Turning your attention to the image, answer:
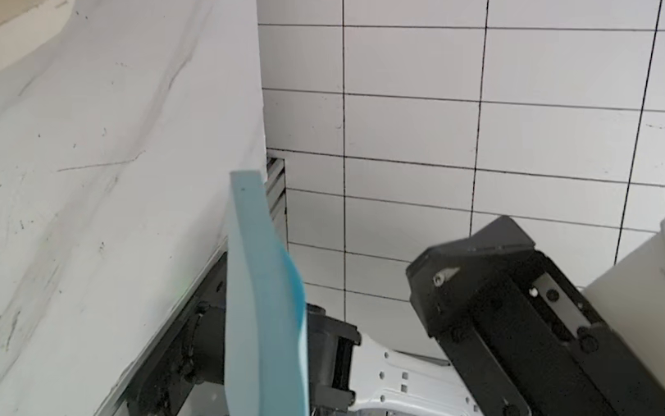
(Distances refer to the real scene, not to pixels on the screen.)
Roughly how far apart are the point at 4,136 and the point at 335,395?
0.316 meters

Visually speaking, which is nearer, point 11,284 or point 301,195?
point 11,284

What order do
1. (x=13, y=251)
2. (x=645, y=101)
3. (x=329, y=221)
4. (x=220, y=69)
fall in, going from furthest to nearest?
(x=329, y=221) > (x=645, y=101) > (x=220, y=69) > (x=13, y=251)

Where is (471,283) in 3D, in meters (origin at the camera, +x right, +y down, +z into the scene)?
(0.060, 0.030, 0.262)

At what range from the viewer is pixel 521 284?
27.6 centimetres

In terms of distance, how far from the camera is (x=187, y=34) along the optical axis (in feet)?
1.523

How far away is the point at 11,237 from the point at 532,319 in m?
0.268

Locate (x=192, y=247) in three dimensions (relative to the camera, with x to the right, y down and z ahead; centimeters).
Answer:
(-13.8, 3.5, 53.3)

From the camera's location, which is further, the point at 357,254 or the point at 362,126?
the point at 357,254

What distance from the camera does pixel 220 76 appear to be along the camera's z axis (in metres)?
0.547

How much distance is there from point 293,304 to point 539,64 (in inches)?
24.12

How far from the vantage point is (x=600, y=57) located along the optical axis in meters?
0.622

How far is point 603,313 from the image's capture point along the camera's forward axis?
265 millimetres

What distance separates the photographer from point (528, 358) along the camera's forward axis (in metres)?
0.264

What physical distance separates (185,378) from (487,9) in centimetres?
48.1

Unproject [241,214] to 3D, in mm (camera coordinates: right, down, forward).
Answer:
(-18, 1, 107)

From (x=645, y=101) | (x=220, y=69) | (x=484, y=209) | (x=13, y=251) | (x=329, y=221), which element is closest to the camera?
(x=13, y=251)

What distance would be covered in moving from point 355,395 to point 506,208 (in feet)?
1.098

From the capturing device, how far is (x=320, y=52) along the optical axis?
2.225 ft

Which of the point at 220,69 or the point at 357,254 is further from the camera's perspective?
the point at 357,254

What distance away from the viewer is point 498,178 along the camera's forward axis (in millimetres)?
704

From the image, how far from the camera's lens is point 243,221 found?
106 mm

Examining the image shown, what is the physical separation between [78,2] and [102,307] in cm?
20.0
